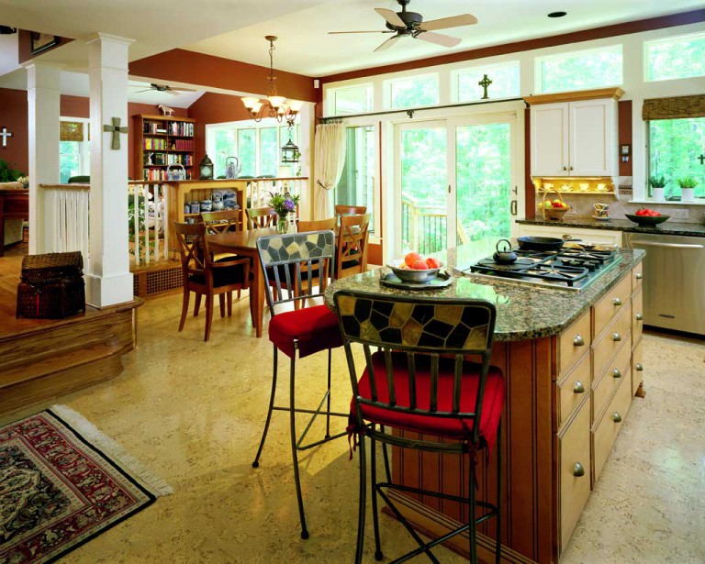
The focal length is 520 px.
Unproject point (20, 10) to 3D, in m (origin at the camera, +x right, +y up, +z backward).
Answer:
(-2.15, 1.76, -3.40)

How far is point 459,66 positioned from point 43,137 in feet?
15.6

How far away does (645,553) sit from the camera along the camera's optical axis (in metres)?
1.90

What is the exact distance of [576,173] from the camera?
5.35 m

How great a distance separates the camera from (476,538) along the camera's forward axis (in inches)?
72.4

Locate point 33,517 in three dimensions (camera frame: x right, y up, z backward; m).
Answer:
(-1.28, -0.94, -2.10)

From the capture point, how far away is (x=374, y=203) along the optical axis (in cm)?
768

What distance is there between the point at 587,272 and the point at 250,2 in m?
2.55

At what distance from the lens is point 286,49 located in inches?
250

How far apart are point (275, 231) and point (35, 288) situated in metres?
2.29

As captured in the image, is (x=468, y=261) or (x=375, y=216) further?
(x=375, y=216)

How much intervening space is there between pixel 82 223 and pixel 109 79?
4.84 feet

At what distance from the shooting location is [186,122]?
39.2 feet

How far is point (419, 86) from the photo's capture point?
278 inches

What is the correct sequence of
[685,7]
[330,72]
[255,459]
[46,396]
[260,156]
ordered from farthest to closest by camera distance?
[260,156] > [330,72] > [685,7] > [46,396] > [255,459]

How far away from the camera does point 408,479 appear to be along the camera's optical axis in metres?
2.04

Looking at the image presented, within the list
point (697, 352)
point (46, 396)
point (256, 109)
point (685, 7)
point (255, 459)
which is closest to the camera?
point (255, 459)

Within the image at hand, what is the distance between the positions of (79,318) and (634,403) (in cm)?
365

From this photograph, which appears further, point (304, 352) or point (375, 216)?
point (375, 216)

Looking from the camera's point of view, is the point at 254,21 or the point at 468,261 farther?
the point at 254,21

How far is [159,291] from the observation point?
6.11m

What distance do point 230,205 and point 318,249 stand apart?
16.2ft

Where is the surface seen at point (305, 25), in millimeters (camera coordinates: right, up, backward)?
(-487, 2650, -5395)
